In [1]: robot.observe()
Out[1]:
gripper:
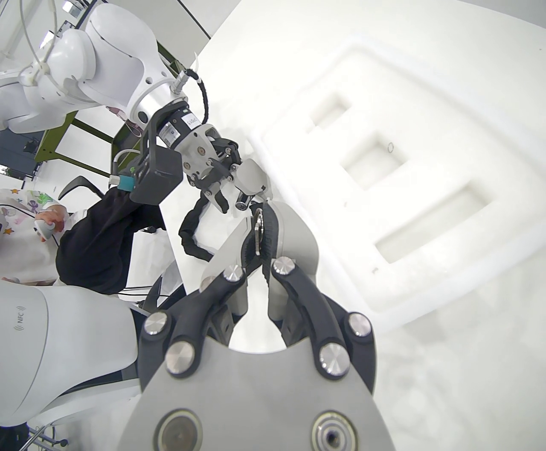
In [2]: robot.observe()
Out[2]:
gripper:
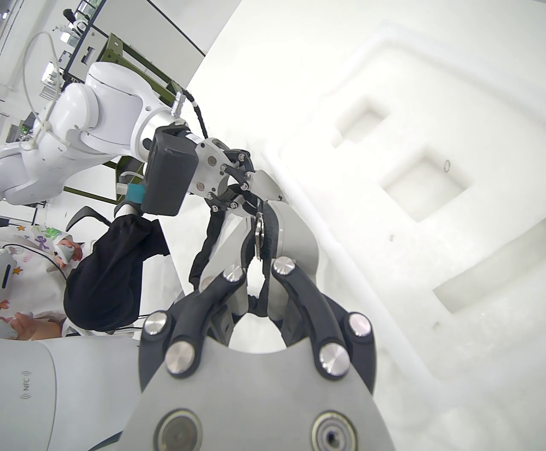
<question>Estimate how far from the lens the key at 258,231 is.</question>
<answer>The key at 258,231 sits 0.12 m from the camera.</answer>
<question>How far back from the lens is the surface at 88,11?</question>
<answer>The depth at the surface at 88,11 is 3.17 m.</answer>
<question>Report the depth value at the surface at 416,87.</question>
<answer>The camera is separated from the surface at 416,87 by 0.18 m.</answer>
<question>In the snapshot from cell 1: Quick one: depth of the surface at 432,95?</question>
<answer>The surface at 432,95 lies at roughly 0.19 m from the camera.</answer>
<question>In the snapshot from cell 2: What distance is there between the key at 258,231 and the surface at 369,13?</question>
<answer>A straight line from the key at 258,231 to the surface at 369,13 would be 0.37 m long.</answer>
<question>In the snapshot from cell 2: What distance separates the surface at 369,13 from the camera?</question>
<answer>Measured from the camera, the surface at 369,13 is 0.26 m away.</answer>
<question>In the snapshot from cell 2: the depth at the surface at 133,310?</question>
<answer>The surface at 133,310 has a depth from the camera of 0.76 m.</answer>
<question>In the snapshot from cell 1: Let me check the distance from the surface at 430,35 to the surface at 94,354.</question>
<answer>A straight line from the surface at 430,35 to the surface at 94,354 would be 0.72 m long.</answer>
